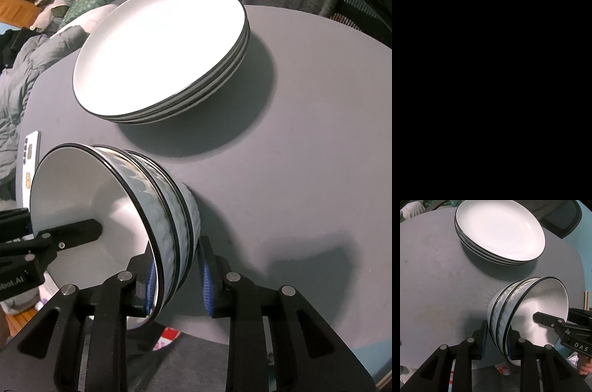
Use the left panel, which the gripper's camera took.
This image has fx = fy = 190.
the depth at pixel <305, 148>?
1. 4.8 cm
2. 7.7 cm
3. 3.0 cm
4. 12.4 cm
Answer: 4
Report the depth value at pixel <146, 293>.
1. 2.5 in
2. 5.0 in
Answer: 1
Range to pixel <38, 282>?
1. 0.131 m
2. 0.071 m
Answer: 2
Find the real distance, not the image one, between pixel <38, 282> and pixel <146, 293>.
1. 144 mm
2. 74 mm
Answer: 2
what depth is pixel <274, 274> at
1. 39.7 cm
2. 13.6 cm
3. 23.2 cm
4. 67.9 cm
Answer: 2
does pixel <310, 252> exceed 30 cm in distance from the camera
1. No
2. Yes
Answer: 1
